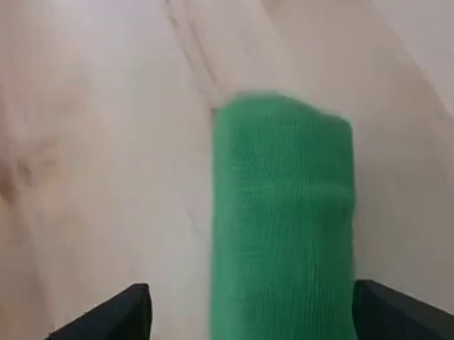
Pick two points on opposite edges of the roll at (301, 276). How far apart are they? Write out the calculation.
Real span ~ 4.5 cm
Edge pixels: (211, 279), (353, 275)
Apparent span = sqrt((353 - 211)**2 + (279 - 275)**2) = 142 px
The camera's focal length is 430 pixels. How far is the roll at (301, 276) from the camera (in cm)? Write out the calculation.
Depth = focal length * real span / apparent span = 430 * 4.5 / 142 = 13.6 cm
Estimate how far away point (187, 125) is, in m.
0.190
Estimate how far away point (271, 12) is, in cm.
20.2
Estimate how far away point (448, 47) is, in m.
0.183
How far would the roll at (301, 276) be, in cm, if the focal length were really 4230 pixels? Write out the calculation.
Depth = focal length * real span / apparent span = 4230 * 4.5 / 142 = 134.0 cm
